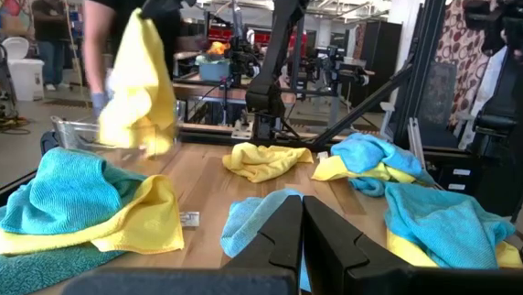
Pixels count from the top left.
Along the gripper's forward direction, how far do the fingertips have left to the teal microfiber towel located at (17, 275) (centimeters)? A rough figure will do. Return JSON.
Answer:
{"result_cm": 13}
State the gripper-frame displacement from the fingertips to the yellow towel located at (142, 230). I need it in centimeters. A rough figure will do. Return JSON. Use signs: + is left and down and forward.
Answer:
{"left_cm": 17, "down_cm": 15, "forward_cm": 21}
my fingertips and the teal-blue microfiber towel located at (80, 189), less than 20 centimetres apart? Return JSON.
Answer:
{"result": false}
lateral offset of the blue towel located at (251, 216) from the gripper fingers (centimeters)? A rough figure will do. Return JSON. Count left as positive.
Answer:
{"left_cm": 4}
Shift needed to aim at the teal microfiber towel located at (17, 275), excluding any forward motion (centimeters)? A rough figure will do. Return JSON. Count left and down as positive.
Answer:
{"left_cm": 26, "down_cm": 14}
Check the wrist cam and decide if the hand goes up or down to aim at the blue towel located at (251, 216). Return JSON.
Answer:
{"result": "down"}
